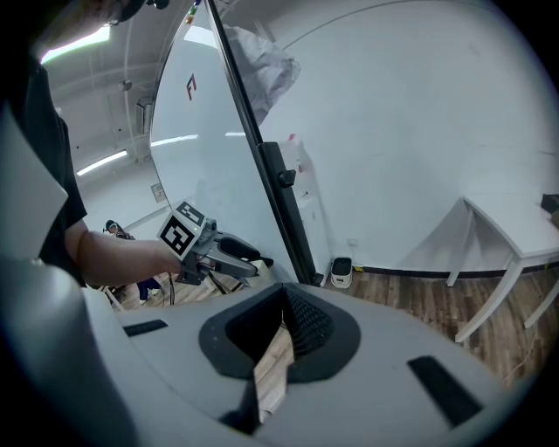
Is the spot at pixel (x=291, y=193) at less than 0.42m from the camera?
Yes.
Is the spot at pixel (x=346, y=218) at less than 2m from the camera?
Yes.
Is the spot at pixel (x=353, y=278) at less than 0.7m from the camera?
No.
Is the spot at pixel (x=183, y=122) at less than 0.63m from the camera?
Yes.
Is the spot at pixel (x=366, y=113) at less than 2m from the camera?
Yes.
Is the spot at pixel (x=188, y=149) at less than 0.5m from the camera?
Yes.
